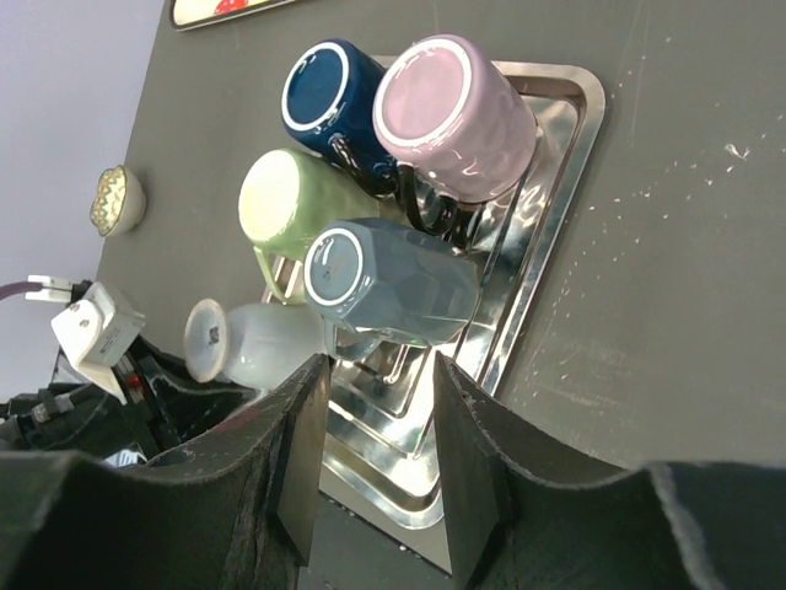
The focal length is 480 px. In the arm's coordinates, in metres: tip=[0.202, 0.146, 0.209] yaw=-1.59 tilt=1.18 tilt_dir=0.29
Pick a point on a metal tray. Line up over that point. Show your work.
Metal tray: at (577, 134)
Spot straight below the gripper: (566, 384)
Error right in the picture ≈ 0.023 m
Error up in the picture ≈ 0.164 m
Picture right, in the arm's axes = (cos(yaw), sin(yaw)) = (cos(-1.59), sin(-1.59)) = (-0.019, -1.000)
Picture up, in the arm's axes = (-sin(yaw), cos(yaw)) = (1.000, -0.019)
Move = error right · picture right + error up · picture up = 0.023 · (-0.019, -1.000) + 0.164 · (1.000, -0.019) = (0.164, -0.026) m
Target = tip + move = (0.202, 0.146) + (0.164, -0.026) = (0.366, 0.120) m
Distance to move = √(0.164² + (-0.026)²) = 0.166 m
Lined up already (within 0.02 m)? 0.166 ≥ 0.02, so no
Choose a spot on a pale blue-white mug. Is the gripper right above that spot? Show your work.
Pale blue-white mug: at (258, 347)
Spot straight below the gripper: (566, 384)
Error right in the picture ≈ -0.196 m
Error up in the picture ≈ 0.027 m
Picture right, in the arm's axes = (cos(yaw), sin(yaw)) = (cos(-1.59), sin(-1.59)) = (-0.019, -1.000)
Picture up, in the arm's axes = (-sin(yaw), cos(yaw)) = (1.000, -0.019)
Move = error right · picture right + error up · picture up = -0.196 · (-0.019, -1.000) + 0.027 · (1.000, -0.019) = (0.031, 0.195) m
Target = tip + move = (0.202, 0.146) + (0.031, 0.195) = (0.233, 0.341) m
Distance to move = √(0.031² + 0.195²) = 0.197 m
Lined up (within 0.02 m)? 0.197 ≥ 0.02, so no
